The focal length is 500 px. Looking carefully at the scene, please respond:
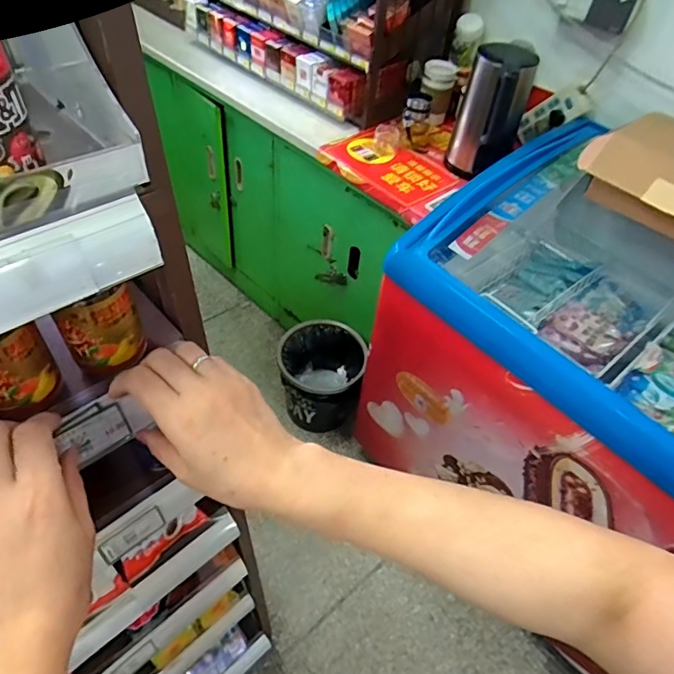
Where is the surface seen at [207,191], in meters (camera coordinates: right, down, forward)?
(-0.454, -0.508, 1.756)

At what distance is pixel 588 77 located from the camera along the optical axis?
1171mm

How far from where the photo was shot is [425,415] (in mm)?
1144

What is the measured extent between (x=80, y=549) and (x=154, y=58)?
1.705 m

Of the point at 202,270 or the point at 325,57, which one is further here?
the point at 202,270

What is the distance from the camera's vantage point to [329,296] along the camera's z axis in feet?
5.196

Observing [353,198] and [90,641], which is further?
[353,198]

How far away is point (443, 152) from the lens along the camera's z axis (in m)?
1.293

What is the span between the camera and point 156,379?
1.122ft

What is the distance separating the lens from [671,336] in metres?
1.160

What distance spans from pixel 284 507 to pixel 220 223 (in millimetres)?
1648

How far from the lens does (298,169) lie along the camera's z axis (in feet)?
4.550

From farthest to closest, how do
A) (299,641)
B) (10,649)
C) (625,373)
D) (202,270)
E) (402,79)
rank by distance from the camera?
(202,270) > (402,79) > (299,641) > (625,373) > (10,649)

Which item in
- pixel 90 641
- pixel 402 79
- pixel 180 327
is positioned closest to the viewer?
pixel 180 327

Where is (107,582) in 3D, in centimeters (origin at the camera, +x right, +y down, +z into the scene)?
(-26.9, 28.8, 58.8)

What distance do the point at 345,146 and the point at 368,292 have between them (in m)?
0.400

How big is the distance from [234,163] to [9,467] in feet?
4.923

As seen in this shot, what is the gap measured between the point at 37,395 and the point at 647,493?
833 mm

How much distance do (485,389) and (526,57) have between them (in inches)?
26.91

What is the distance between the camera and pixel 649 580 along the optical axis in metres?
0.288

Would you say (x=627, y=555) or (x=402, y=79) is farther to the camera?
(x=402, y=79)

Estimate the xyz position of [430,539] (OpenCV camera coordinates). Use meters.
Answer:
(0.059, 0.128, 0.318)

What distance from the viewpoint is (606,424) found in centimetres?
78.0
